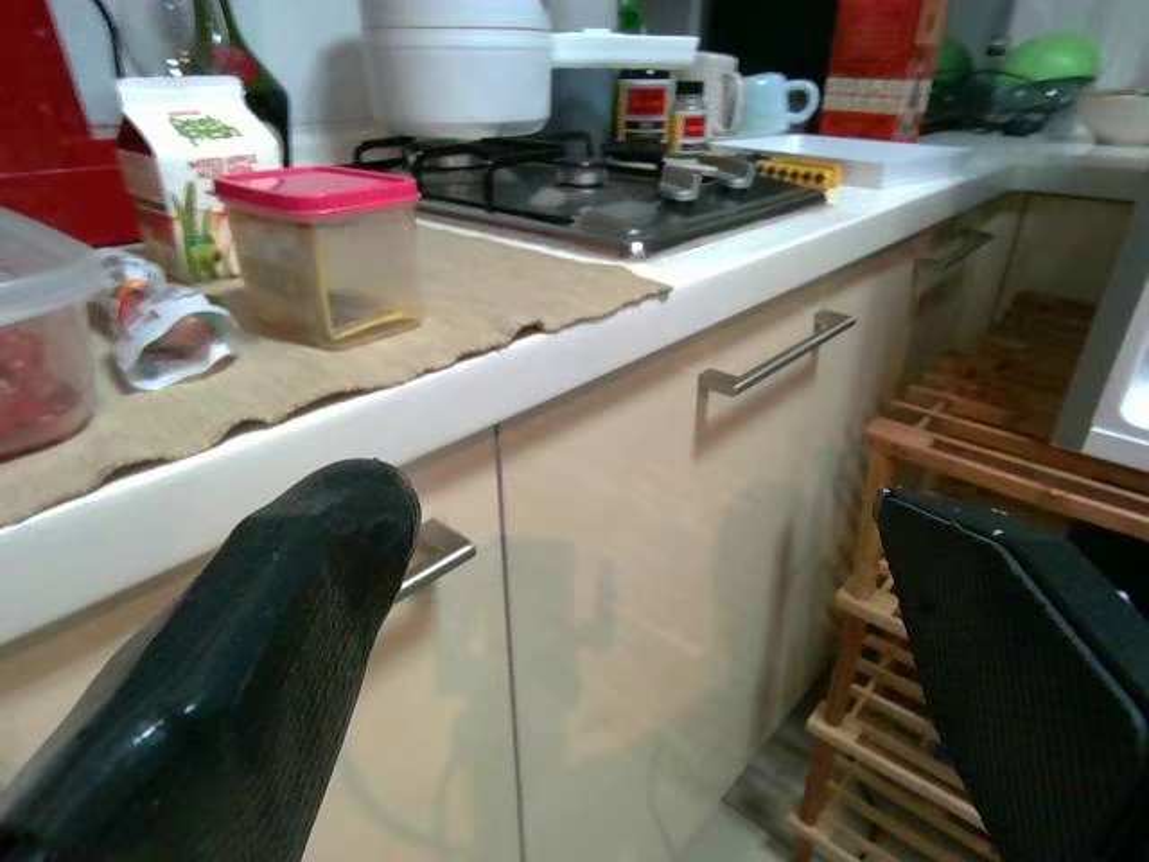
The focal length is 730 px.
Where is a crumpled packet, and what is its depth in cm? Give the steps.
Position in the image: (160, 322)
Opposite edges: (114, 324), (228, 314)
Apparent size = √((228 − 114)² + (324 − 314)²) = 114 px
Actual size ≈ 4.3 cm
Distance = focal length × actual size / apparent size = 730 × 4.3 / 114 = 27.5 cm
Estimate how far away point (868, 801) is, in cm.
84.3
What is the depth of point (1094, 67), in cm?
109.0
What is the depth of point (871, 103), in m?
0.97
